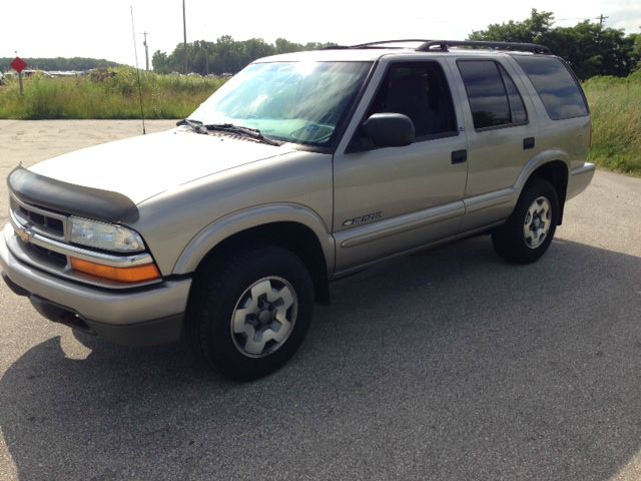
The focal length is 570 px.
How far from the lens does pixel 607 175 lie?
33.9ft

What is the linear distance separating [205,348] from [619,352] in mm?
2612

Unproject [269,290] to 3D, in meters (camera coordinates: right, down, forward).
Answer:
(-0.28, 0.27, 3.17)

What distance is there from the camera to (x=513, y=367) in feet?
11.3

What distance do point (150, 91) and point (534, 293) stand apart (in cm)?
2137

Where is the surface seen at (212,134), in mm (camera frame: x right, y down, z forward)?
(-710, -696, 3773)

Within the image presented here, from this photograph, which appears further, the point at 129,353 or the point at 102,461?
the point at 129,353

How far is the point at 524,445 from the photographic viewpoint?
2738 mm

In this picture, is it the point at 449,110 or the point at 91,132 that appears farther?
the point at 91,132

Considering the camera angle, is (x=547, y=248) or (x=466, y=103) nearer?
(x=466, y=103)

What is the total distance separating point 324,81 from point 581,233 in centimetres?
401

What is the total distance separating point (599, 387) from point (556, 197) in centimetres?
245

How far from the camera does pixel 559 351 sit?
3.66m

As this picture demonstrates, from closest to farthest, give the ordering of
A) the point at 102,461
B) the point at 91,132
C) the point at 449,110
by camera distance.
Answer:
the point at 102,461
the point at 449,110
the point at 91,132

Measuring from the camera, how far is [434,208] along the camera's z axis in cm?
412

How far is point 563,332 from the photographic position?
12.9 feet

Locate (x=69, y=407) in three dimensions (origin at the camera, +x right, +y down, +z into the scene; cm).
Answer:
(-131, 87, 298)

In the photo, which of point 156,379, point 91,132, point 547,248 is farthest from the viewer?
point 91,132

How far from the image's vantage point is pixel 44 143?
12812 mm

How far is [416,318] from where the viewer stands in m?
4.14

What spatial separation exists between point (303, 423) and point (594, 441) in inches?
55.9

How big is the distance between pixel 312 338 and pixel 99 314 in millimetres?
1529

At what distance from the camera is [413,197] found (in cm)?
391
